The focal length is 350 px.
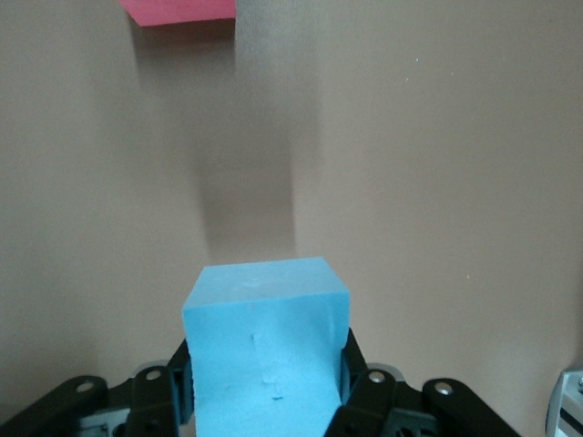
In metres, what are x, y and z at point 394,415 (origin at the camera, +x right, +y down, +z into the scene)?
(0.030, 0.057, 0.103)

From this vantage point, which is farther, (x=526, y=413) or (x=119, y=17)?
(x=526, y=413)

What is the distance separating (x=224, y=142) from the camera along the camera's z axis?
0.804 feet

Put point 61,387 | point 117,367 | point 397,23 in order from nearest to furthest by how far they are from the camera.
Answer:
point 61,387 → point 397,23 → point 117,367

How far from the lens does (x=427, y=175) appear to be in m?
0.270

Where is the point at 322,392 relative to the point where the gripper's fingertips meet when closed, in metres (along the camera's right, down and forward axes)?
(0.021, 0.003, -0.029)

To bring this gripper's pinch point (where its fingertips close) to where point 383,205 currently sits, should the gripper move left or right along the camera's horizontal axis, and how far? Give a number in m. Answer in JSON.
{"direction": "right", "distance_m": 0.078}

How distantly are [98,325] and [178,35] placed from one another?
0.213 m

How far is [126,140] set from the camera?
0.237m

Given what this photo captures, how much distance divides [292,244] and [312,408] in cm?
14.4

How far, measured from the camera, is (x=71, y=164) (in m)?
0.235

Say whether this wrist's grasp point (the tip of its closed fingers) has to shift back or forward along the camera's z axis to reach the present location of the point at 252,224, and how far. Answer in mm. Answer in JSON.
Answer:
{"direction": "forward", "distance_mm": 96}

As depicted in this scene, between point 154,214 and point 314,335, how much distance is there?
0.166 m

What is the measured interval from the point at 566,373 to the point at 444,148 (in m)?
0.248

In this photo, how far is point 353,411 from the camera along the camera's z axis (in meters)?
0.090

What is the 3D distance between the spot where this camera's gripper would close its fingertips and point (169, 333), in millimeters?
138

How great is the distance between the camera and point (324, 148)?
0.255 meters

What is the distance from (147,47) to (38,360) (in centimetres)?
23.9

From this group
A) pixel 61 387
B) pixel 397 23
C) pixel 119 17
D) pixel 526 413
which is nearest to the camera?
pixel 61 387

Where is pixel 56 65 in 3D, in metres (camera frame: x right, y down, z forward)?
(-0.150, -0.100, 0.222)

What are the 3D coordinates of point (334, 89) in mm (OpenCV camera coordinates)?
(28, -93, 248)

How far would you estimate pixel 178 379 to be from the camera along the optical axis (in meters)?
0.121

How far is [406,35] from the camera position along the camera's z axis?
0.246 m

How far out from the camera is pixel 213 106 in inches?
9.42

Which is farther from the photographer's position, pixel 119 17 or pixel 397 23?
pixel 397 23

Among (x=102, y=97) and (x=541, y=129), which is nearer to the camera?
(x=102, y=97)

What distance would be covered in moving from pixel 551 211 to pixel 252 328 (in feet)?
0.937
